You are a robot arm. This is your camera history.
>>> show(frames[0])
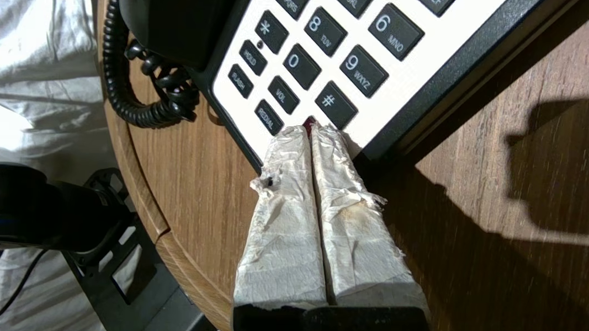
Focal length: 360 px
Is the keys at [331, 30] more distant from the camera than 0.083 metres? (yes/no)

Yes

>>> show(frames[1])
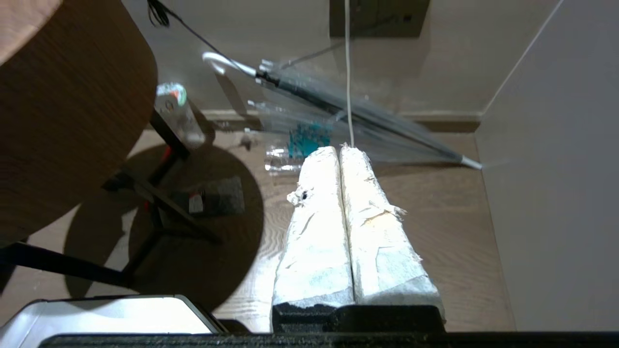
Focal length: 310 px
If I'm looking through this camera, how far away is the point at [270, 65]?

About 0.694 metres

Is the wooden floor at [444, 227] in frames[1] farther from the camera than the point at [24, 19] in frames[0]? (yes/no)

Yes

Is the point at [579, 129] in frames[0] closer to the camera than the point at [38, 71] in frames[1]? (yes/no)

Yes

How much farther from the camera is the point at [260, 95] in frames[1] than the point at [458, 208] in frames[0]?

0.666 metres

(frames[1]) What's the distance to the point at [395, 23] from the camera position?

About 0.599 metres

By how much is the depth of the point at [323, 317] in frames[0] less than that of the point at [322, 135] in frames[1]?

0.680 metres

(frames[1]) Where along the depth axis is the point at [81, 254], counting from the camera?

About 0.810 metres

